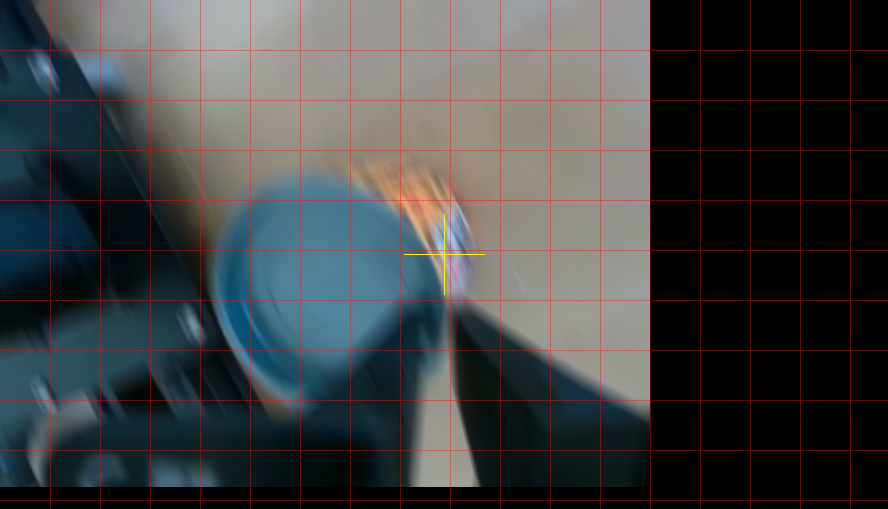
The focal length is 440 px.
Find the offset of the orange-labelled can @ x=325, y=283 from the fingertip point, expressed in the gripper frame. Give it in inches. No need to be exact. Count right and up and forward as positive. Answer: -1, 0, 1
